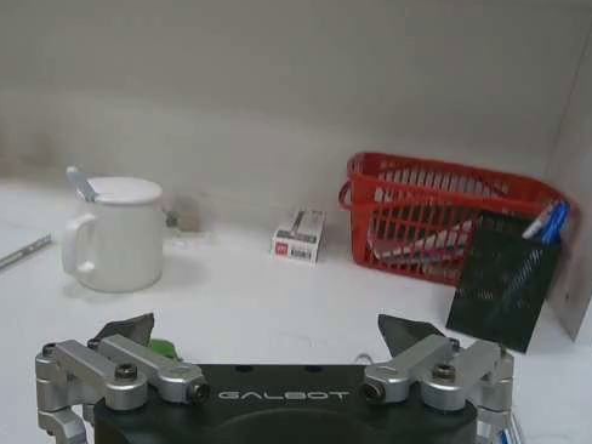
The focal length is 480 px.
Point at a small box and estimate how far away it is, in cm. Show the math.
Position in the image: (296, 238)
Opposite edges: (276, 228), (321, 238)
Span in pixels = sqrt((321 - 276)**2 + (238 - 228)**2) = 46 px
Physical span ~ 5.9 cm
Depth = focal length * physical span / span in pixels = 480 * 5.9 / 46 = 61.6 cm
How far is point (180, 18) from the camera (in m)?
0.726
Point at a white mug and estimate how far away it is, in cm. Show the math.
Position in the image: (113, 240)
Opposite edges: (113, 177), (113, 291)
Span in pixels = 291 - 177 = 114 px
Physical span ~ 11.6 cm
Depth = focal length * physical span / span in pixels = 480 * 11.6 / 114 = 48.8 cm
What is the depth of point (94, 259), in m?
0.451
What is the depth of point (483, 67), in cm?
62.3
